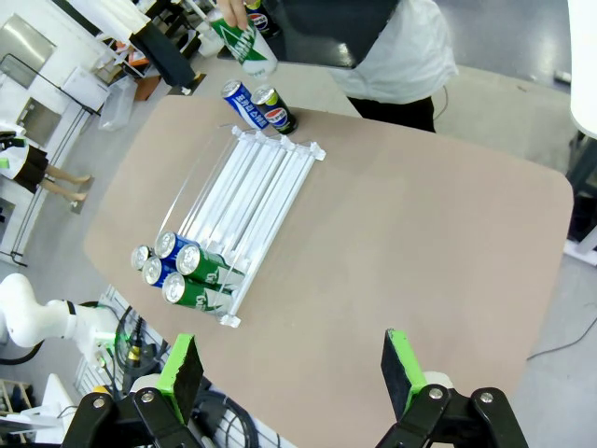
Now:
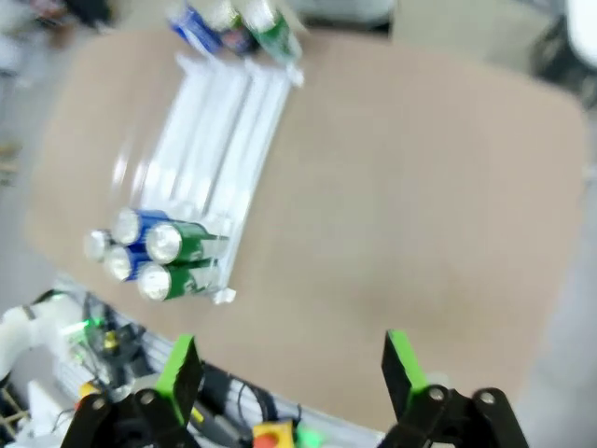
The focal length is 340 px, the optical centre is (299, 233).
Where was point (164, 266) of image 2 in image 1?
[184, 277]
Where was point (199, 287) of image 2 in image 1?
[209, 305]
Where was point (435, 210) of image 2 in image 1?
[414, 270]
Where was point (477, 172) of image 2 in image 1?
[456, 239]
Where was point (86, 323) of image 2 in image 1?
[117, 335]
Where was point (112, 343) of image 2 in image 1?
[135, 356]
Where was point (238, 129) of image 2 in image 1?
[268, 189]
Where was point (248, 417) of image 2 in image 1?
[232, 446]
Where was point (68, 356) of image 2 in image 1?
[93, 357]
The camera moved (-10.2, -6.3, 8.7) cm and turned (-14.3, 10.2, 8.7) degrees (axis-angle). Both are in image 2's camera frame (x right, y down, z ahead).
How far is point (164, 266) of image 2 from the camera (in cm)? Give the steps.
Match in image 1: (184, 277)
Lens distortion: too large to triangulate
Depth by eye: about 40.2 cm
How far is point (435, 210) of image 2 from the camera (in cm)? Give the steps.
Match in image 1: (414, 270)
Lens distortion: too large to triangulate
Depth by eye: about 44.3 cm
